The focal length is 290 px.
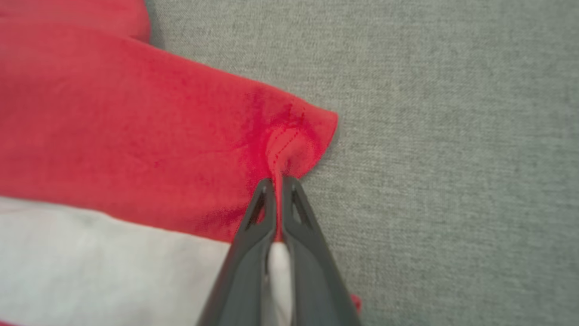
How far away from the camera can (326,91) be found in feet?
0.393

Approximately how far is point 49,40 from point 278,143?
10.2cm

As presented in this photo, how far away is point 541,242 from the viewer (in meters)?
0.094

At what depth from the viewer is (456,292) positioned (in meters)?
0.092

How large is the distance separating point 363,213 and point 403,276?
22mm

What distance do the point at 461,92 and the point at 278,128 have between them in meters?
0.069

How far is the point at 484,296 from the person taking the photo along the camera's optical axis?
91 millimetres

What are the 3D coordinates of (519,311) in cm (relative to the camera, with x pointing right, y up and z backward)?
(6.7, -4.4, -8.8)

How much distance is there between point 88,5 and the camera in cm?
12.9

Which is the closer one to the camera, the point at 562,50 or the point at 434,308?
the point at 434,308

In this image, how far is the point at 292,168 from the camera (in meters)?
0.106

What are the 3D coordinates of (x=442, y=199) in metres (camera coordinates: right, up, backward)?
(0.050, -0.012, -0.101)

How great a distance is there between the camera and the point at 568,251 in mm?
92

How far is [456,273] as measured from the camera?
0.306 feet

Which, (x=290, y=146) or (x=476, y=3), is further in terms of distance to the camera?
(x=476, y=3)

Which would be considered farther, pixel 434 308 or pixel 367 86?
pixel 367 86
